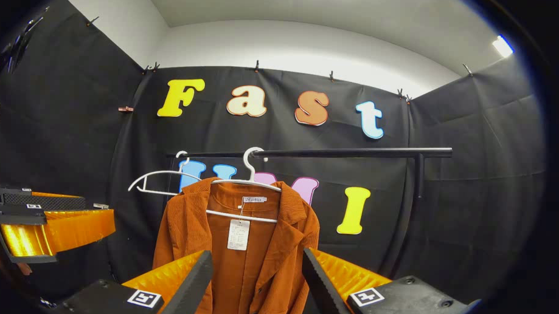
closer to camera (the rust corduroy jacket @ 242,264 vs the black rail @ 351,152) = The black rail.
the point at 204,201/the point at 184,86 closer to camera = The point at 204,201.
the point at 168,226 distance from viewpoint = 367 mm.
